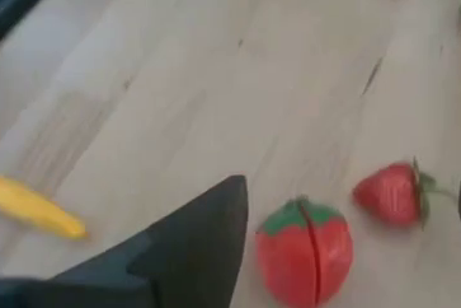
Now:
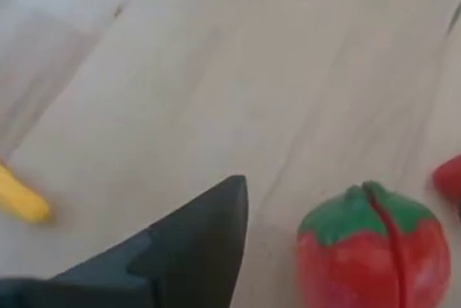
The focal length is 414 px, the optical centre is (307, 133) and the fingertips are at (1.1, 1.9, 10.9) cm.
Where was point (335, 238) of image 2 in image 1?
[278, 232]
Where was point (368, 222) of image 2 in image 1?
[296, 219]
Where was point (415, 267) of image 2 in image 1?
[326, 248]
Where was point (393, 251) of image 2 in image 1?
[310, 238]
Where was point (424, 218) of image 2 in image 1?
[333, 216]
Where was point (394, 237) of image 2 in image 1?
[311, 229]
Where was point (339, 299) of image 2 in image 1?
[279, 272]
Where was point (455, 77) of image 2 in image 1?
[371, 119]
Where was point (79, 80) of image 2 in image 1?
[102, 136]
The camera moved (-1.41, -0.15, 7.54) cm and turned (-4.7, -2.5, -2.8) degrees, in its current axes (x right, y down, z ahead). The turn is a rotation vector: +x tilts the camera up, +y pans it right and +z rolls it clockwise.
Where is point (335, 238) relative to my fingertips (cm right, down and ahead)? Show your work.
Match in image 1: (278, 232)
Lens distortion: small
Without the rotation = (278, 232) rotated by (4.7, 2.5, 2.8) degrees = (293, 195)
Disparity in y = 195 - 238 = -43 px
Pixels from centre = 195 - 133 = 62 px
Depth = (focal length * move down - pixels from centre * move ahead) / disparity = (414 * (-0.15) - 62 * 7.54) / (-43) = (-62.1 - 467.48) / (-43) = -529.58 / (-43) = 12.3 cm
Right of the camera = (x - centre x) * depth / focal length = (335 - 307) * 12.3 / 414 = 0.8 cm
Down from the camera = (y - centre y) * depth / focal length = (238 - 133) * 12.3 / 414 = 3.1 cm
From the fingertips = (right, down, depth) - fingertips = (0.8, 3.1, 12.3) - (1.1, 1.9, 10.9) = (-0.3, 1.2, 1.4) cm
Would the fingertips close on that exact spot? maybe
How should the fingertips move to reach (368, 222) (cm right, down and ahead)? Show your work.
Match in image 1: (296, 219)
Lens distortion: small
Without the rotation = (296, 219) rotated by (4.7, 2.5, 2.8) degrees = (311, 184)
Disparity in x = 311 - 368 = -57 px
Pixels from centre = 311 - 307 = 4 px
Depth = (focal length * move right - pixels from centre * move ahead) / disparity = (414 * (-1.41) - 4 * 7.54) / (-57) = (-583.74 - 30.16) / (-57) = -613.9 / (-57) = 10.8 cm
Right of the camera = (x - centre x) * depth / focal length = (368 - 307) * 10.8 / 414 = 1.6 cm
Down from the camera = (y - centre y) * depth / focal length = (222 - 133) * 10.8 / 414 = 2.3 cm
From the fingertips = (right, down, depth) - fingertips = (1.6, 2.3, 10.8) - (1.1, 1.9, 10.9) = (0.5, 0.4, -0.1) cm
Would the fingertips close on that exact spot? yes
